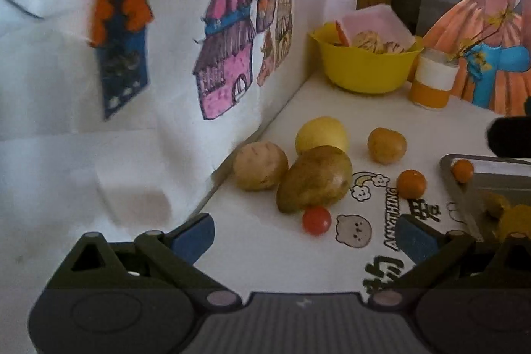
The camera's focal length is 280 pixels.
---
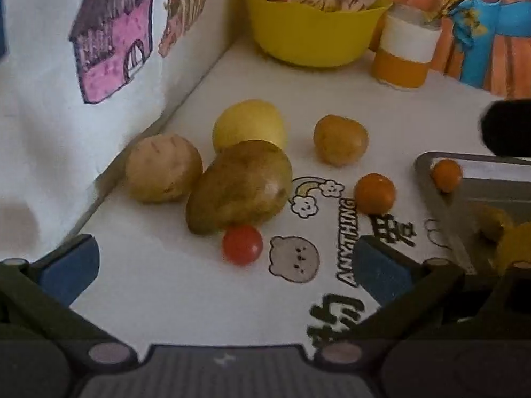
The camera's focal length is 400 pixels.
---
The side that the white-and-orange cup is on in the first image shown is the right.
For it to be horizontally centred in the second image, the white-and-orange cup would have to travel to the left.
